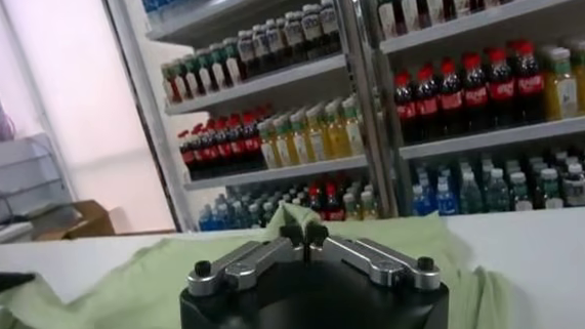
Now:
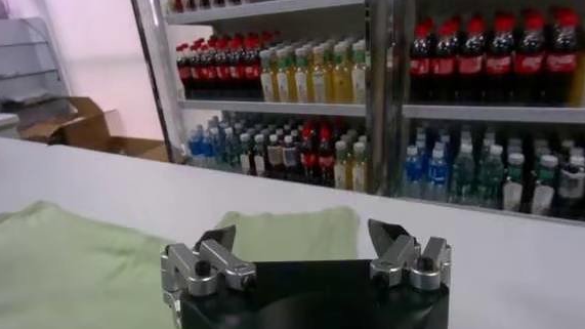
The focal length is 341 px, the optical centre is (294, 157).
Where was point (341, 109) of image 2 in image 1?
[342, 162]
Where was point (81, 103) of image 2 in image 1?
[85, 206]
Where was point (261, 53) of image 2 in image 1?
[259, 126]
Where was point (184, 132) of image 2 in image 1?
[191, 218]
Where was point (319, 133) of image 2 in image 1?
[325, 190]
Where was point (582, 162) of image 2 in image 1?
[580, 169]
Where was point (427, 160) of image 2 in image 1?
[434, 196]
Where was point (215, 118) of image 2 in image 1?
[221, 195]
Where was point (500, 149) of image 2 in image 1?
[500, 171]
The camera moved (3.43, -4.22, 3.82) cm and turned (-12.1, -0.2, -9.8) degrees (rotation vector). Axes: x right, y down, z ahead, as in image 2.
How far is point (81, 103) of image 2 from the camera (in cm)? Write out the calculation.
Same point in image 1: (85, 206)
Lens distortion: small
Corrected for the turn = (85, 206) rotated by (12.1, 0.2, 9.8) degrees = (87, 98)
Disparity in x = 87 − 81 = 6 px, too small to triangulate
Estimated depth ≈ 285.0 cm
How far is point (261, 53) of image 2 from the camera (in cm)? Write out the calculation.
Same point in image 1: (259, 126)
Lens distortion: small
Corrected for the turn = (259, 126) rotated by (12.1, 0.2, 9.8) degrees = (271, 45)
Disparity in x = 271 − 261 = 10 px
Pixels from centre = 271 − 294 = -23 px
Depth = (focal length × move right − pixels from centre × move ahead) / disparity = (341 × 3.43 − (-23) × 3.82) / 10 = (1169.63 − (-87.86)) / 10 = 1257.49 / 10 = 125.7 cm
